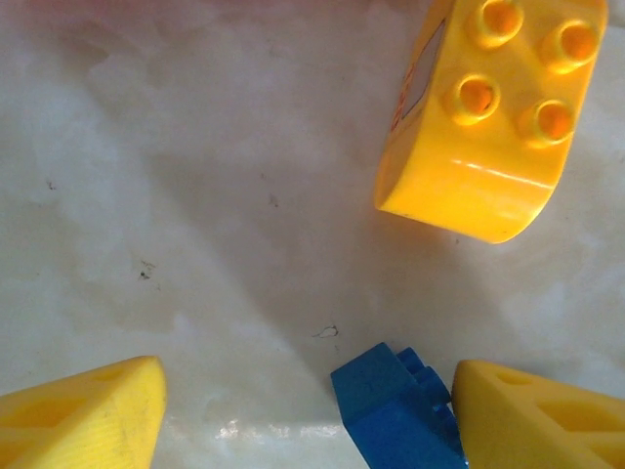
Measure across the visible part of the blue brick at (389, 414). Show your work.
Physical size ≈ 2.6 cm
Endpoints: (345, 426), (449, 399)
Size in pixels = √((449 − 345)² + (426 − 399)²) = 107 px
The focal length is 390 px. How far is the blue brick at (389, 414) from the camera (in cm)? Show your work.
Distance from the camera = focal length × physical size / size in pixels = 390 × 2.6 / 107 = 9.5 cm
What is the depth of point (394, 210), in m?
0.094
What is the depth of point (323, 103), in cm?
11.5
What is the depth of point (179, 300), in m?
0.114
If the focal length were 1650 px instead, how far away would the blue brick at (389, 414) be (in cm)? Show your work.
Distance from the camera = focal length × physical size / size in pixels = 1650 × 2.6 / 107 = 40.1 cm
